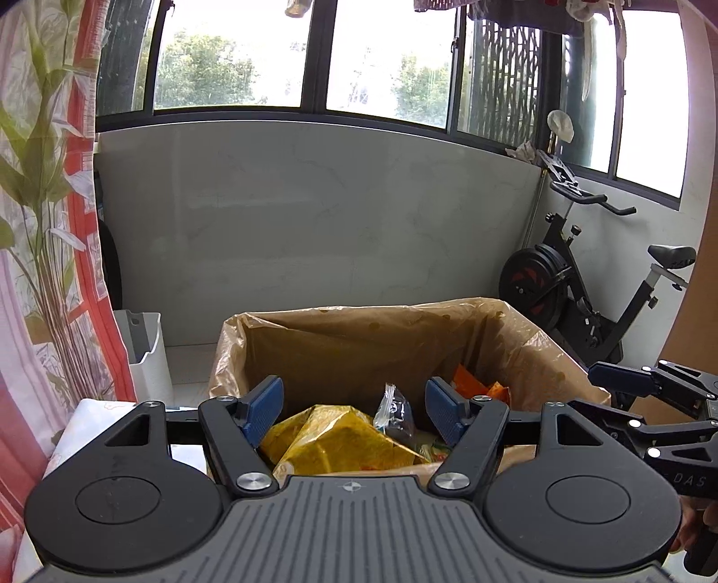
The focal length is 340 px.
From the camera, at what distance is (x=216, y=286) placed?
1.371m

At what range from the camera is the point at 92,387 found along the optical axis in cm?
48.7

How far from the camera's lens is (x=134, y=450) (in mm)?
60

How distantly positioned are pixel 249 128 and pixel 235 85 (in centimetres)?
26.6

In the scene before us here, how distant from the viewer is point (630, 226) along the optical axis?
1.228 meters

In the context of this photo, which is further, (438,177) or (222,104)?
(438,177)

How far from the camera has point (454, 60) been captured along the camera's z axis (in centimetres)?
142.8

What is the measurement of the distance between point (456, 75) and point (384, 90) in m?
0.441

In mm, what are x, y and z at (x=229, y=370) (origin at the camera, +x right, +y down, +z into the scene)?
(-91, 56, 221)

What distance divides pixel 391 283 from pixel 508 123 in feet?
4.175

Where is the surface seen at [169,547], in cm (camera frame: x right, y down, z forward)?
(-3.1, 4.2, 3.6)

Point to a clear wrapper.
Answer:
[393,411]

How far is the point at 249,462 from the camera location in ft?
0.214

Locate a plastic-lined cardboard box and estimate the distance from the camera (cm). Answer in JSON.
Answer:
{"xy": [359, 341], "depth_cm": 33.9}

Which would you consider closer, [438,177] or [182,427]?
[182,427]

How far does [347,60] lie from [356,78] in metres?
0.102

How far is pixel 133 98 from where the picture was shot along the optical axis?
1.022 meters

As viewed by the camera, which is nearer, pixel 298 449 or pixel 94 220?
pixel 298 449

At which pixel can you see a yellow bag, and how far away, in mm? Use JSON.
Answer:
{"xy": [332, 440], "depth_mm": 219}

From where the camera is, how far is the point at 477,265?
1.837m
